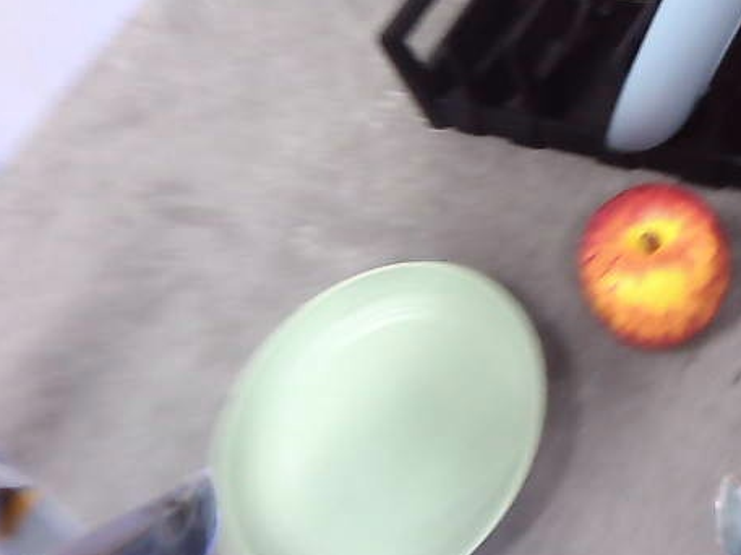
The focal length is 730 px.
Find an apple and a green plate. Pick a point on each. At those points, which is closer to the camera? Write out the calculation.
Apple: pixel (652, 249), depth ≈ 33.5 cm
Green plate: pixel (380, 427), depth ≈ 42.2 cm
Compare the depths: 33.5 < 42.2
Answer: apple
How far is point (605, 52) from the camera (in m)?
0.471
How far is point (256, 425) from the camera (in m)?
0.458
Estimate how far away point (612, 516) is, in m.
0.346
